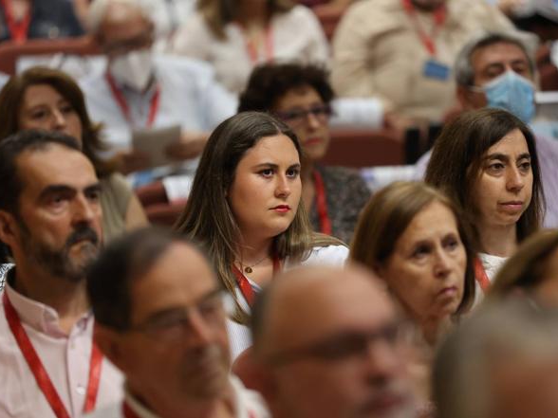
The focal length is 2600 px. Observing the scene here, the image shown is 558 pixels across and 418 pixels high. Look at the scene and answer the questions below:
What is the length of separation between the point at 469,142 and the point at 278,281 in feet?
10.6

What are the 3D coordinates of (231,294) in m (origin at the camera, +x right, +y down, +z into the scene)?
(-0.12, 0.21, 6.51)

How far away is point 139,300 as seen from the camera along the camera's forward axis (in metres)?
4.15

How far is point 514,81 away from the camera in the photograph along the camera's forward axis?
925 centimetres

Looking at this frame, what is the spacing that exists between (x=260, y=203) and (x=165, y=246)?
99.5 inches

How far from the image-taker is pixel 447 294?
557 centimetres

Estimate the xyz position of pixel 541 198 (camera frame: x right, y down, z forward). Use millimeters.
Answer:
(748, -30, 7396)

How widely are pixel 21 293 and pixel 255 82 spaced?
4180mm

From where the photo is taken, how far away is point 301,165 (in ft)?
23.6

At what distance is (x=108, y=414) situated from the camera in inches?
173

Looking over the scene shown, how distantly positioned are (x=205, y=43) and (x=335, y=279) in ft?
28.1

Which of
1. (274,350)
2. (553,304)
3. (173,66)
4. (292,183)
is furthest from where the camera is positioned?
(173,66)

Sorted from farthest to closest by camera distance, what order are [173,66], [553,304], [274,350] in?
[173,66] > [553,304] > [274,350]

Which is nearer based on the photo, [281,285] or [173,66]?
[281,285]

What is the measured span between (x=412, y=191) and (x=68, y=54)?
6.99 meters

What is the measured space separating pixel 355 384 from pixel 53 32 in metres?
10.3

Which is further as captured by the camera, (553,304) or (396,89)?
(396,89)

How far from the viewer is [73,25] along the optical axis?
45.2 ft

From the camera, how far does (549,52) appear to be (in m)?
11.8

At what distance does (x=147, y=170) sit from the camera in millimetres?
10354

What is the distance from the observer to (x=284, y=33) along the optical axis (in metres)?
12.3

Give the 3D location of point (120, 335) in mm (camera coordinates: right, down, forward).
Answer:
(-258, 206, 4239)

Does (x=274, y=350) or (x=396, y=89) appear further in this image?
(x=396, y=89)
